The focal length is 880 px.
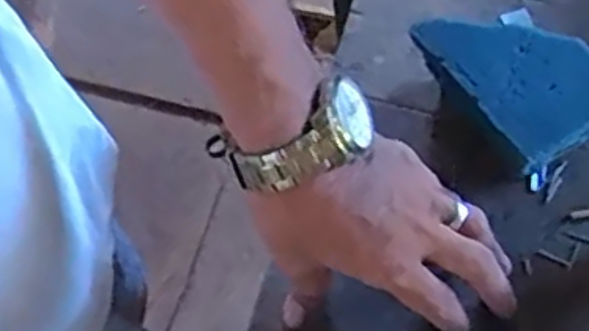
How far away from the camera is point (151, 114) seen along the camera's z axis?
1348 mm

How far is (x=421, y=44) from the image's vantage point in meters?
0.553

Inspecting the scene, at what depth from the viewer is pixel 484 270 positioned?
482 millimetres

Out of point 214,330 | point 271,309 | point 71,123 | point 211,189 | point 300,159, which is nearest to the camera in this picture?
point 300,159

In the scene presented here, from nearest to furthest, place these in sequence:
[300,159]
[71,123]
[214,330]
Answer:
[300,159]
[71,123]
[214,330]

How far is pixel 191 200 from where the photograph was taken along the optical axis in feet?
4.383

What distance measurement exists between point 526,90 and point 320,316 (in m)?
0.183

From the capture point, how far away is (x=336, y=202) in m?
0.448

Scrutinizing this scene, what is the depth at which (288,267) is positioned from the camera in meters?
0.466

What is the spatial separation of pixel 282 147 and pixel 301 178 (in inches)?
0.77

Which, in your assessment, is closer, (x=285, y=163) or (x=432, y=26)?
(x=285, y=163)

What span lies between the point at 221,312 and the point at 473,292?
2.467 feet

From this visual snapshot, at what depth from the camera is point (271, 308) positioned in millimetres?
521

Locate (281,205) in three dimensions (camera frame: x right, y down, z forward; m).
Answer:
(-0.006, 0.020, 0.445)

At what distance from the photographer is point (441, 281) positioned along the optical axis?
48.0 cm

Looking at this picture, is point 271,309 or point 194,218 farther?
point 194,218

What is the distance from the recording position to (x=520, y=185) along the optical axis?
54.8cm

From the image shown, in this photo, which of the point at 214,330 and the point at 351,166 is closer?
the point at 351,166

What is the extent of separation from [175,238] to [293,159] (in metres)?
0.938

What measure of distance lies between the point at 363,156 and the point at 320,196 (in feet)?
0.108

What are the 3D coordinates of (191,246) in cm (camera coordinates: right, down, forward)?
(-15.2, 12.1, 134.3)

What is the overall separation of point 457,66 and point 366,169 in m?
0.111

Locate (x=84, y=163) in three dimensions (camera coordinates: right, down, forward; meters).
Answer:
(-0.135, -0.001, 0.592)
